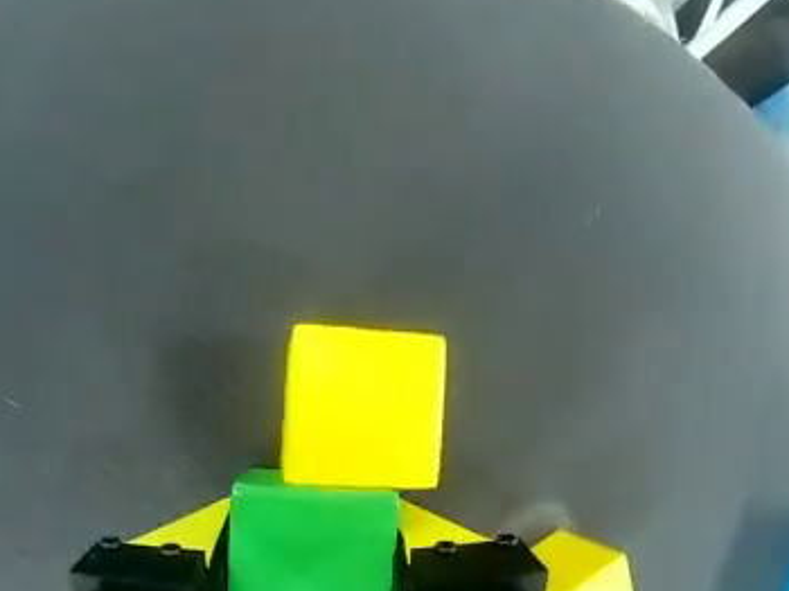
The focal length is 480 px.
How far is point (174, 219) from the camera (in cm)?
11.3
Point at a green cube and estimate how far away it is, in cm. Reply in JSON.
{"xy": [314, 549], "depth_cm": 8.2}
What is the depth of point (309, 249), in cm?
11.5
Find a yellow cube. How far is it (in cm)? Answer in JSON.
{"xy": [364, 386], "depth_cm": 8.6}
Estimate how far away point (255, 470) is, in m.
0.101
